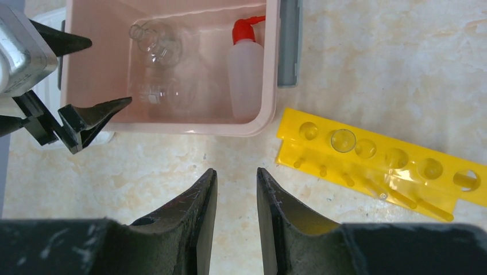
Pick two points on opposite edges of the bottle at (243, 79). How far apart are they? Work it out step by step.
True size ≈ 15.4 cm
Opposite edges: (242, 119), (246, 19)
Size in the image = sqrt((246 - 242)^2 + (119 - 19)^2) = 100 px
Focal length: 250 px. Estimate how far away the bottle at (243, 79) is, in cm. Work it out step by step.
Distance from the camera = focal length * true size / size in the image = 250 * 15.4 / 100 = 38.5 cm
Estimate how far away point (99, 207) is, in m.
0.488
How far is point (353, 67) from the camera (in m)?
0.359
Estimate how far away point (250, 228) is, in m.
0.396
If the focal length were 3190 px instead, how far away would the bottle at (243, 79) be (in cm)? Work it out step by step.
Distance from the camera = focal length * true size / size in the image = 3190 * 15.4 / 100 = 491.3 cm
